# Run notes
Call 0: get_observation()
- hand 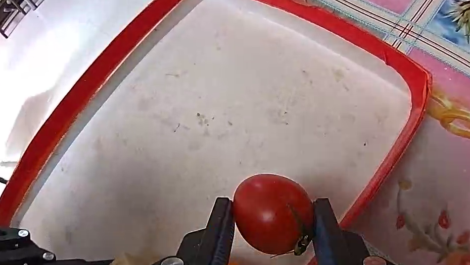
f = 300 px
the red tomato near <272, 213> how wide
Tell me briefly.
The red tomato near <272, 213> is roughly 29mm across.
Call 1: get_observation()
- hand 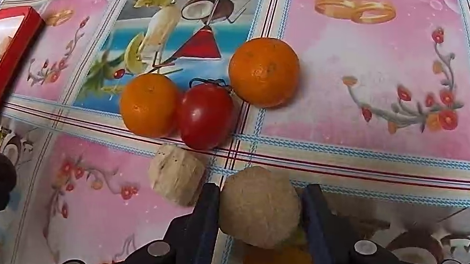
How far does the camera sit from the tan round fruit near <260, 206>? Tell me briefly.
Looking through the camera, the tan round fruit near <260, 206> is about 108mm away.
